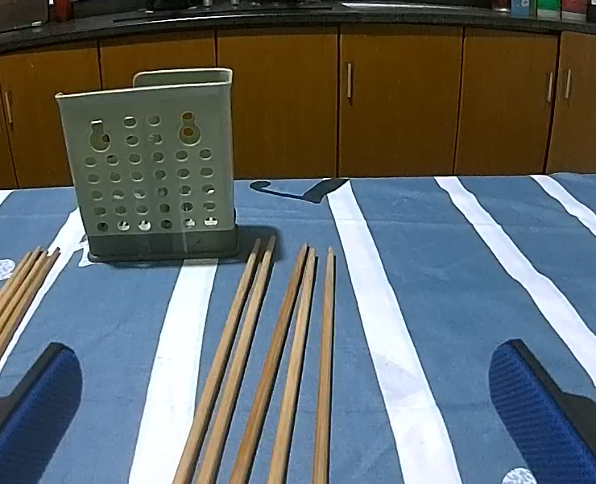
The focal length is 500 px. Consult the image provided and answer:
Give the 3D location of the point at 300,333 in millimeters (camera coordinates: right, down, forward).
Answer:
(1, 58, 310)

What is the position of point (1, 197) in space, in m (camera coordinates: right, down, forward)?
(-0.351, -0.048, 0.510)

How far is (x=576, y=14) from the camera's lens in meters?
1.71

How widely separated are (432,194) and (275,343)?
0.30 meters

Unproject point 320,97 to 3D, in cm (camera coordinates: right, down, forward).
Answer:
(7.5, -46.2, 153.4)

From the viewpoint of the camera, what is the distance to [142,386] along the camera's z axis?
0.893 ft

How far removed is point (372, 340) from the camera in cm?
31.3

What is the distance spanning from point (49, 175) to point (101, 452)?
1.59 meters

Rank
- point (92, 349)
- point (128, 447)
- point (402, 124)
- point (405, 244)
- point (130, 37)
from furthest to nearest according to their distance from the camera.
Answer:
point (402, 124), point (130, 37), point (405, 244), point (92, 349), point (128, 447)

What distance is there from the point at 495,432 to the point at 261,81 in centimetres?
141.4

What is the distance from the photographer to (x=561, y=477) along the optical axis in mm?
78

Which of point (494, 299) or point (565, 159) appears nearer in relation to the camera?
point (494, 299)

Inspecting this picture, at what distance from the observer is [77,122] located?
0.34 meters

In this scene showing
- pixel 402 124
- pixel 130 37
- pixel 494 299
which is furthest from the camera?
pixel 402 124

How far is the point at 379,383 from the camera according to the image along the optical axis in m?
0.28

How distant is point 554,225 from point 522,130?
1.35 metres

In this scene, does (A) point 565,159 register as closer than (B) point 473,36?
No

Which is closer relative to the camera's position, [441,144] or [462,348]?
[462,348]

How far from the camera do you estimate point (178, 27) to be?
1394 millimetres

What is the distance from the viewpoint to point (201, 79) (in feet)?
1.25

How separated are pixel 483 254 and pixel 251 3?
58.88 inches

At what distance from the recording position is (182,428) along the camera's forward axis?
24.7cm

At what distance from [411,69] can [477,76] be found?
23.7cm
